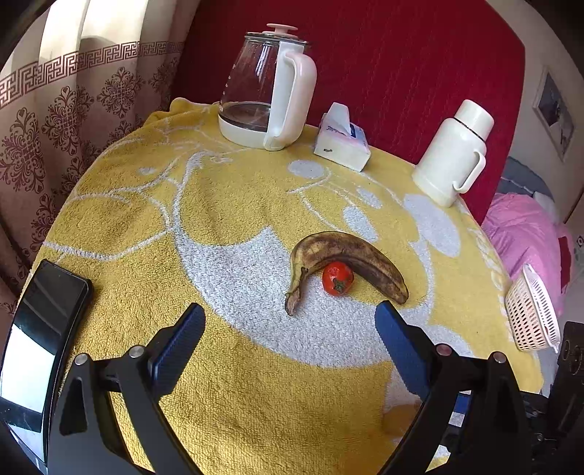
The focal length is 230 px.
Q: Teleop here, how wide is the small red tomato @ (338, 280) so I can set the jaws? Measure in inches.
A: The small red tomato @ (338, 280): about 1.0 inches.
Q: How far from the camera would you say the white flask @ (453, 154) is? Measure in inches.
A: It's about 13.4 inches away.
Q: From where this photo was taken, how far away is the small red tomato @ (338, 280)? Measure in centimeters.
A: Depth: 17.4 centimeters.
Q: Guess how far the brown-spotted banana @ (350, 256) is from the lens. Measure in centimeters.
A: Around 19.6 centimeters.
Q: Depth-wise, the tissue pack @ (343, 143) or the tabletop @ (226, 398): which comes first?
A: Looks like the tabletop.
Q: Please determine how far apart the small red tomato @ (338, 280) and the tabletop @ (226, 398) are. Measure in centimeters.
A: It's about 12.0 centimeters.
